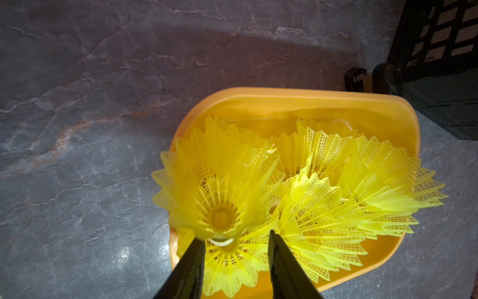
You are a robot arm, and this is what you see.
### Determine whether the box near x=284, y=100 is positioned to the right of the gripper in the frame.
Yes

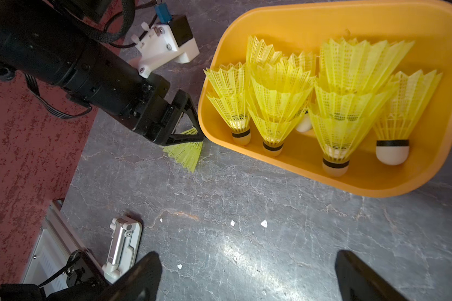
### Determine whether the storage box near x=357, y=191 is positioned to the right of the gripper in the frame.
Yes

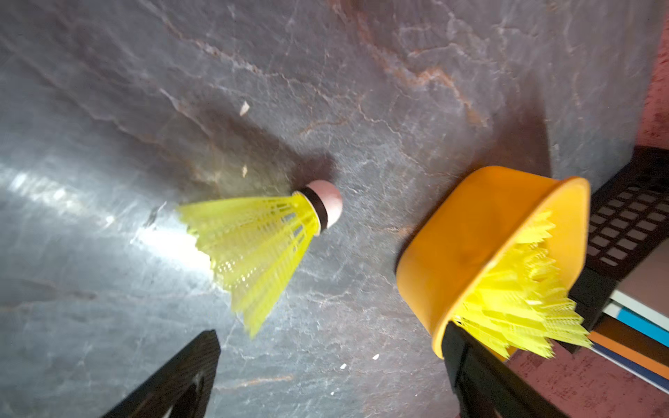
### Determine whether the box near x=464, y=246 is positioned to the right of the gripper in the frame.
Yes

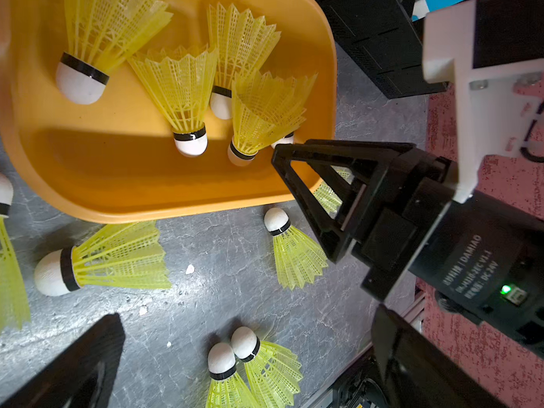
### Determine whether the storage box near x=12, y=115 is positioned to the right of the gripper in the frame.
No

